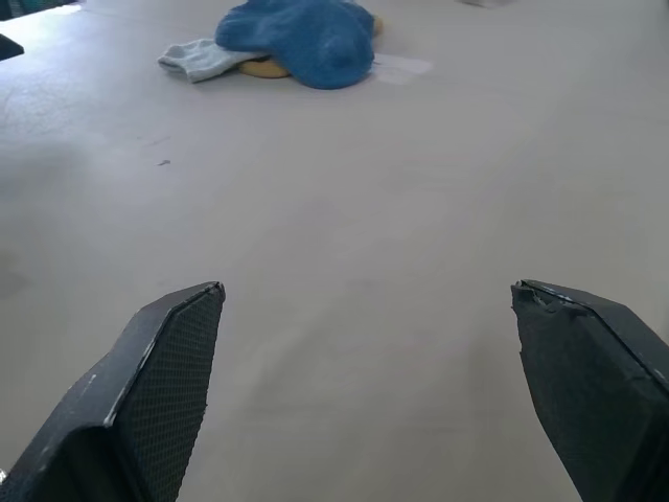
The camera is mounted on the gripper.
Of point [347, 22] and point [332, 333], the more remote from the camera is point [347, 22].
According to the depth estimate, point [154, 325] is 0.071 m from the camera.
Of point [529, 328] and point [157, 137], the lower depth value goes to point [529, 328].
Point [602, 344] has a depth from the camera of 0.066 m.
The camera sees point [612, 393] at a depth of 0.063 m.
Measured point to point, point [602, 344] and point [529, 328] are 0.024 m apart.
